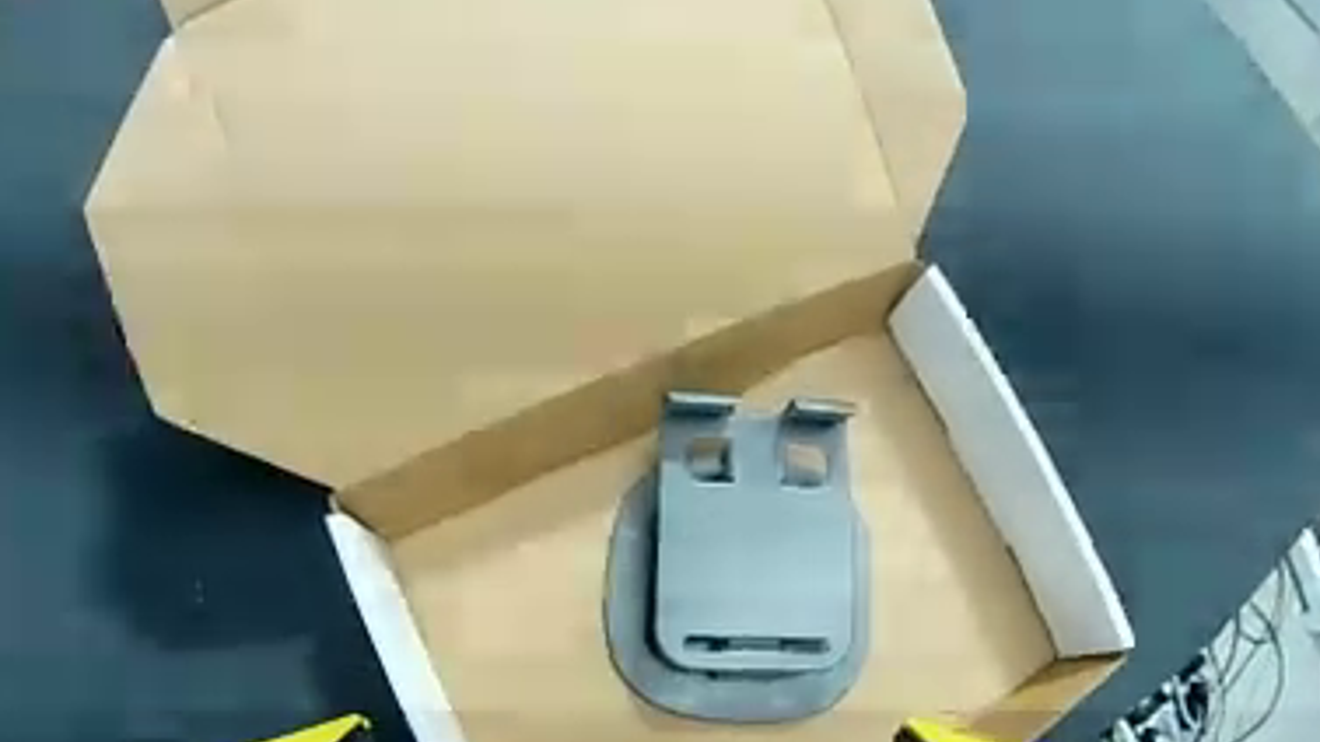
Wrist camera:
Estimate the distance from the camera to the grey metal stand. 20.5 centimetres.
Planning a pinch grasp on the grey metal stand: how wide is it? 7.6 centimetres.
